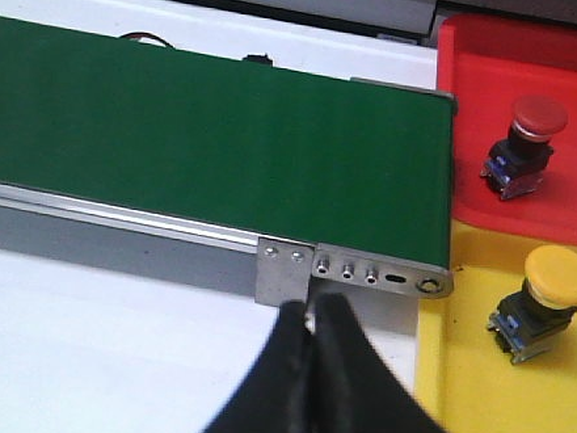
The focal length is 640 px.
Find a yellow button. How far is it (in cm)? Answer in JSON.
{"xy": [561, 278], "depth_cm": 35.4}
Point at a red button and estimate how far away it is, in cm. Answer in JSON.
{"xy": [538, 114], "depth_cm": 44.5}
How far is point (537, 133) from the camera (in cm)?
44.0
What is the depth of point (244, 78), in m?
0.46
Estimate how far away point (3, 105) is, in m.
0.42
